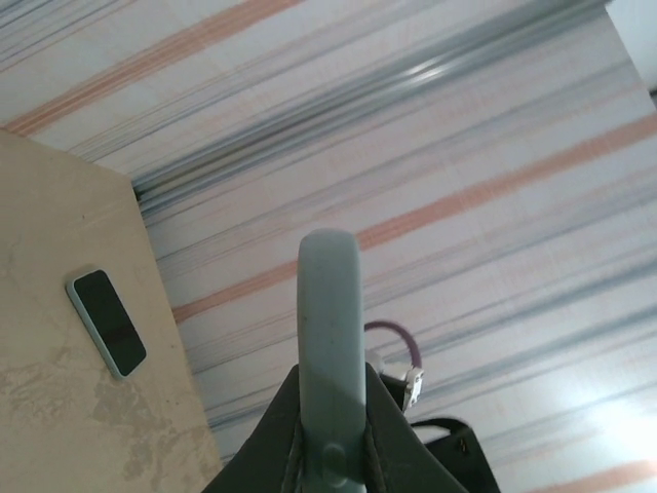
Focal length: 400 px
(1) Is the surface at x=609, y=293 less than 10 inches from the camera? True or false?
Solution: False.
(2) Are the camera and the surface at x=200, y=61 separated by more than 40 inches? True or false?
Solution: False.
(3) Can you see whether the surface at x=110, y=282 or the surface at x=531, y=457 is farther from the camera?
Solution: surface at x=531, y=457
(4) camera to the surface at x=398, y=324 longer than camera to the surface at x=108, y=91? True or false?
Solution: True.
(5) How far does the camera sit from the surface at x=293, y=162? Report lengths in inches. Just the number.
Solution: 30.9
